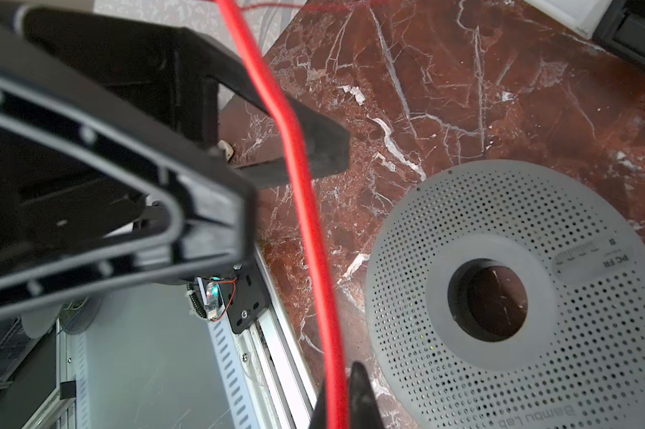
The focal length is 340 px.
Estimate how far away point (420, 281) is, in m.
0.277
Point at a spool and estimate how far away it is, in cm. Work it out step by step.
Position in the image: (535, 392)
Endpoints: (417, 420), (621, 216)
Size in the image = sqrt((621 - 417)**2 + (420 - 216)**2) = 288 px
True size ~ 19.3 cm
Depth = focal length * true size / size in the image = 340 * 19.3 / 288 = 22.8 cm
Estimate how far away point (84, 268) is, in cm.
7.2
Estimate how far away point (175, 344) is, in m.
0.523
